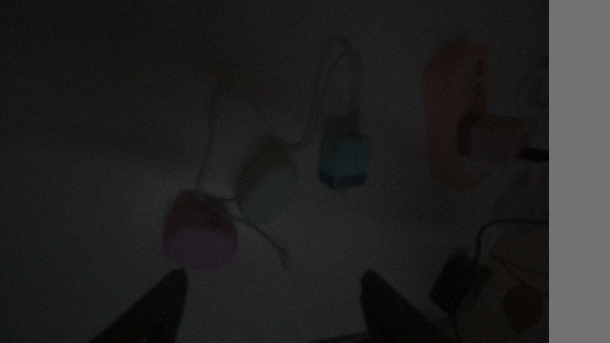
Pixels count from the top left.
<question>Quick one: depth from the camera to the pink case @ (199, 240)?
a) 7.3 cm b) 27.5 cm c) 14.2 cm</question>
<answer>c) 14.2 cm</answer>
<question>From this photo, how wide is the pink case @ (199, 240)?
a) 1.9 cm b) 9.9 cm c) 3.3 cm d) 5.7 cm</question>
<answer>d) 5.7 cm</answer>
